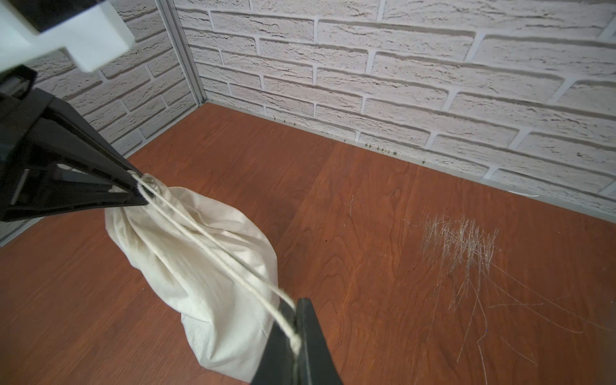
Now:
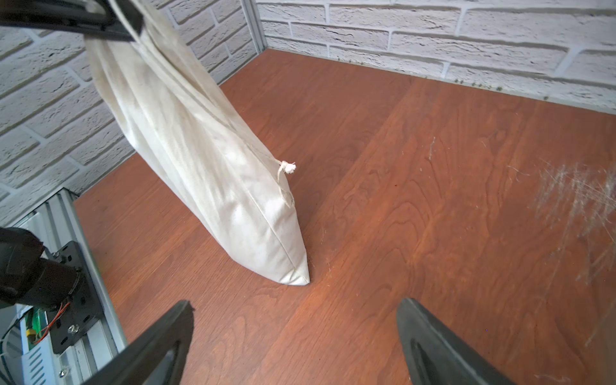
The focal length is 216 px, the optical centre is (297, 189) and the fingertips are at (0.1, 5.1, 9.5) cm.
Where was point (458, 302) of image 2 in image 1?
[377, 343]
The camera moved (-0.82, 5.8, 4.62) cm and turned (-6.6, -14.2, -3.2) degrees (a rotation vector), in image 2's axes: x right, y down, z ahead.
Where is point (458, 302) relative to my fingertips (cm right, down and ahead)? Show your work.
In image 1: (377, 343)
Lens distortion: small
Without the rotation = (377, 343) rotated by (6.6, 14.2, 3.2) degrees = (427, 330)
Shift in x = 427 − 458 = -31 px
Pixels from centre = 427 − 297 = 130 px
Depth = (focal length × move right − pixels from centre × move ahead) ÷ shift = (216 × (-0.82) − 130 × 4.62) ÷ (-31) = (-177.12 − 600.6) ÷ (-31) = -777.72 ÷ (-31) = 25.1 cm
Right of the camera ≈ 18.9 cm
Down from the camera ≈ 12.2 cm
From the fingertips = (right, down, depth) − fingertips = (18.9, 12.2, 25.1) − (0.1, 5.1, 9.5) = (18.8, 7.1, 15.6) cm
Would the fingertips close on that exact spot? no
